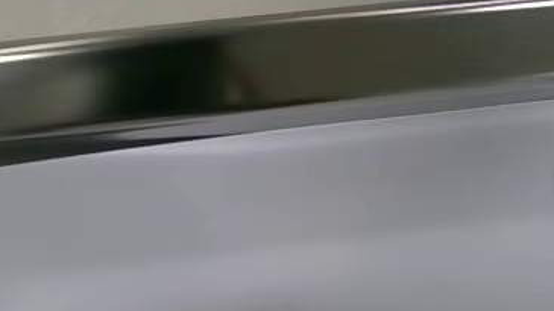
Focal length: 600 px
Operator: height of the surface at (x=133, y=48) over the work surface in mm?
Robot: approx. 31 millimeters
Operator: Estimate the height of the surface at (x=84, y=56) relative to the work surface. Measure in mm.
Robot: approx. 31 millimeters
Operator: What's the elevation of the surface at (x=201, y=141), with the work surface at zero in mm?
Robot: approx. 0 millimeters
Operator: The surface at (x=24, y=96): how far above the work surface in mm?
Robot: approx. 31 millimeters
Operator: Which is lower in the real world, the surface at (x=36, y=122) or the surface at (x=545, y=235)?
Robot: the surface at (x=545, y=235)
